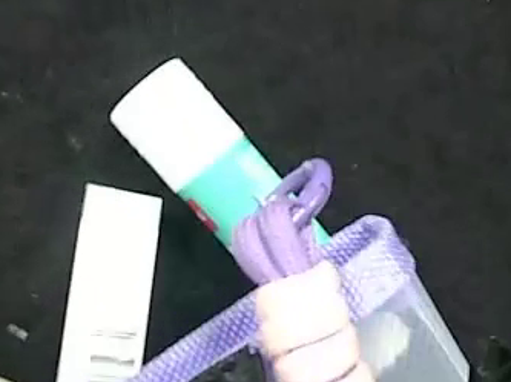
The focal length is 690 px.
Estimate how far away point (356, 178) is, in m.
0.167
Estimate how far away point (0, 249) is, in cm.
15.0
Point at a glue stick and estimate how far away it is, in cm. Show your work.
Position in the image: (191, 135)
Edges: (165, 181), (233, 119)
Size in pixels = √((233 - 165)² + (181 - 119)²) = 92 px
Real size ≈ 2.0 cm
Depth = focal length · real size / size in pixels = 690 · 2.0 / 92 = 15.0 cm
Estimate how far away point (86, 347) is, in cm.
14.4
